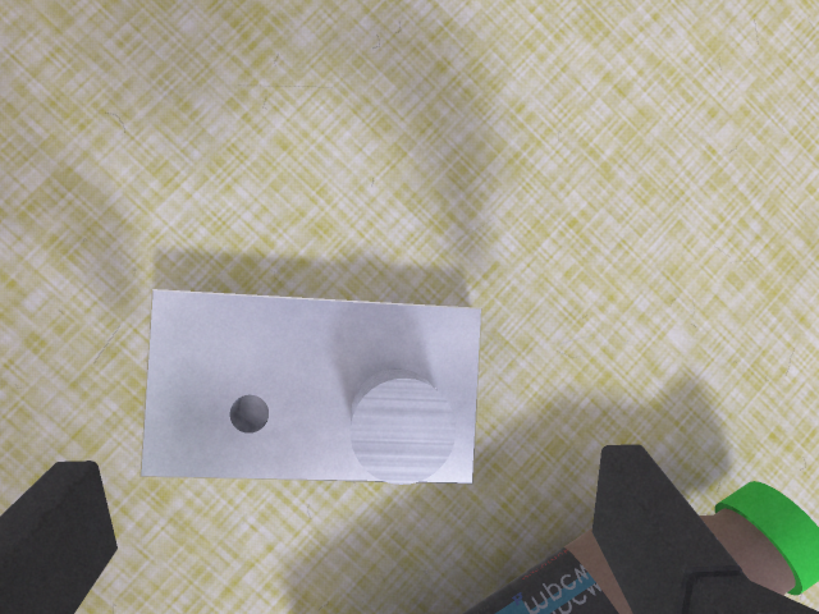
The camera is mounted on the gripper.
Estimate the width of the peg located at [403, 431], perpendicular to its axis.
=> 28 mm
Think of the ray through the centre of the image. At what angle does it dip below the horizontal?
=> 84 degrees
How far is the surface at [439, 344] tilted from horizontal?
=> 0 degrees
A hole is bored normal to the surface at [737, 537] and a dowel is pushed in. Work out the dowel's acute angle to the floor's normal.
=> 61 degrees
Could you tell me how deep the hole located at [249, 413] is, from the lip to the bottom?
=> 13 mm
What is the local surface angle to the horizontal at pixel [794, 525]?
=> 37 degrees
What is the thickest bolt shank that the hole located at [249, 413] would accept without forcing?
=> 12 mm
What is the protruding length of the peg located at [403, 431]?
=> 25 mm
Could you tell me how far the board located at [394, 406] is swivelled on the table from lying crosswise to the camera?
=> 3 degrees
